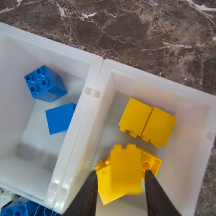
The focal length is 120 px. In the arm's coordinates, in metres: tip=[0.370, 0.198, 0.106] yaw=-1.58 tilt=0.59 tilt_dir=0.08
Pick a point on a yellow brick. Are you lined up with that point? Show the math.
Yellow brick: at (125, 168)
Spot straight below the gripper: (120, 163)
Error right in the picture ~ 0.004 m
Error up in the picture ~ -0.005 m
Picture right, in the arm's axes = (cos(yaw), sin(yaw)) = (cos(-1.58), sin(-1.58)) = (-0.009, -1.000)
Picture up, in the arm's axes = (-sin(yaw), cos(yaw)) = (1.000, -0.009)
Move = error right * picture right + error up * picture up = 0.004 * (-0.009, -1.000) + (-0.005) * (1.000, -0.009) = (-0.005, -0.004) m
Goal = tip + move = (0.370, 0.198) + (-0.005, -0.004) = (0.365, 0.194) m
Length of the move = sqrt((-0.005)**2 + (-0.004)**2) = 0.006 m
Lined up (within 0.02 m)? 0.006 < 0.02, so yes
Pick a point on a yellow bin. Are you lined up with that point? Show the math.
Yellow bin: at (164, 81)
Spot straight below the gripper: (120, 163)
Error right in the picture ~ 0.041 m
Error up in the picture ~ 0.075 m
Picture right, in the arm's axes = (cos(yaw), sin(yaw)) = (cos(-1.58), sin(-1.58)) = (-0.009, -1.000)
Picture up, in the arm's axes = (-sin(yaw), cos(yaw)) = (1.000, -0.009)
Move = error right * picture right + error up * picture up = 0.041 * (-0.009, -1.000) + 0.075 * (1.000, -0.009) = (0.075, -0.042) m
Goal = tip + move = (0.370, 0.198) + (0.075, -0.042) = (0.445, 0.156) m
Length of the move = sqrt(0.075**2 + (-0.042)**2) = 0.086 m
Lined up (within 0.02 m)? 0.086 >= 0.02, so no
